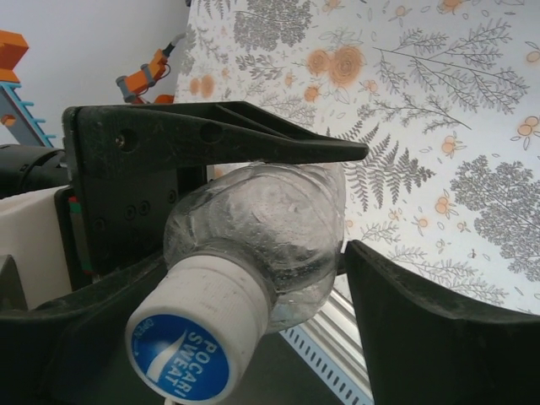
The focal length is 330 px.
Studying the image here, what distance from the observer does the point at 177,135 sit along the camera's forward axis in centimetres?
12.0

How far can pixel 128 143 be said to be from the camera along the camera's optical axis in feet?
0.359

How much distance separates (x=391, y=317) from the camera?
85 mm

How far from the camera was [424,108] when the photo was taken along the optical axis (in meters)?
0.332

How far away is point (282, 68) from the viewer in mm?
460

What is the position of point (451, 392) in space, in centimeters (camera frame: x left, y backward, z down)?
(-3.4, -6.2, 3.6)

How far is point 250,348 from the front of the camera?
0.077 meters

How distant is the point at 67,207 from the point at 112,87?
61.7 centimetres

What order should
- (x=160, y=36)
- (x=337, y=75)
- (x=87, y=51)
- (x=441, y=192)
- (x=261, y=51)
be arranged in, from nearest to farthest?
1. (x=441, y=192)
2. (x=337, y=75)
3. (x=261, y=51)
4. (x=87, y=51)
5. (x=160, y=36)

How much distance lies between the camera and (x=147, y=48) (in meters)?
0.652

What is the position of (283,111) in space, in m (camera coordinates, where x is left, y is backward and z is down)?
(-0.016, -0.467, -0.126)

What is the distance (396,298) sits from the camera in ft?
0.268

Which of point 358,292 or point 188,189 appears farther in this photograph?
point 188,189

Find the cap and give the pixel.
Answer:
[194, 333]

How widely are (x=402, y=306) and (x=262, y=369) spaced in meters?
0.544

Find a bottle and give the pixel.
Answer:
[274, 224]

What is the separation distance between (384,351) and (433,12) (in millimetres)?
343

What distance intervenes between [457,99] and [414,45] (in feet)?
0.237

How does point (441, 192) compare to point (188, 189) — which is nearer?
point (188, 189)
